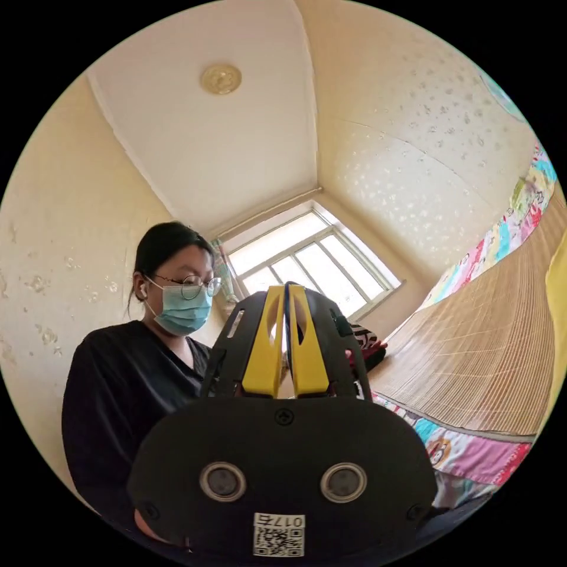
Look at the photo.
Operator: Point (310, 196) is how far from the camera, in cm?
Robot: 305.3 cm
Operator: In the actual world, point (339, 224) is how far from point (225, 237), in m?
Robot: 2.127 m
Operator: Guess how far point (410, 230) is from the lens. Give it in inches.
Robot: 72.4 in
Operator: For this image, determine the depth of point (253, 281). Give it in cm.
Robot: 286.5 cm
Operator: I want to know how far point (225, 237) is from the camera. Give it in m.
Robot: 2.876 m
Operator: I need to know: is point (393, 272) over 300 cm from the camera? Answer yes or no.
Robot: no
